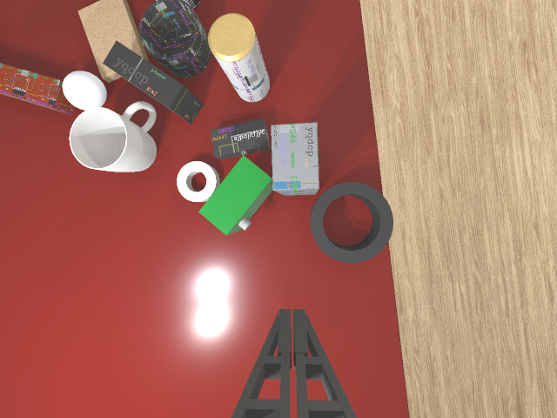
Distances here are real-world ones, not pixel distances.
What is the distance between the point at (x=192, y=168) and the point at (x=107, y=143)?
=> approximately 14.1 centimeters
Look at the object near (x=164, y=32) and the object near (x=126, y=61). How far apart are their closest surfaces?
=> approximately 1.1 centimeters
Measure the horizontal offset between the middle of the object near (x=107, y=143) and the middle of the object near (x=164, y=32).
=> approximately 17.6 centimeters
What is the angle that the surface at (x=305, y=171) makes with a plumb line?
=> approximately 90°
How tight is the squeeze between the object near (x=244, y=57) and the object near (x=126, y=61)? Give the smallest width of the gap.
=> approximately 5.7 centimeters
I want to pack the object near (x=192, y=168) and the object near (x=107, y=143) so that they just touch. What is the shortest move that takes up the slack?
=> approximately 5.1 centimeters
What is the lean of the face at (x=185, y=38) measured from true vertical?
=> approximately 90°
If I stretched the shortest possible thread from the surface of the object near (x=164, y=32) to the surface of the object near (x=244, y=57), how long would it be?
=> approximately 5.3 centimeters
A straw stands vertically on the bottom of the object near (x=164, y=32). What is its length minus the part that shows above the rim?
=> approximately 5.8 centimeters
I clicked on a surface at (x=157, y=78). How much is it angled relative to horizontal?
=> approximately 0°
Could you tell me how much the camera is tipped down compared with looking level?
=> approximately 84°
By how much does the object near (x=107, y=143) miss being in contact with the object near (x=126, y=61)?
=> approximately 1.0 centimeters
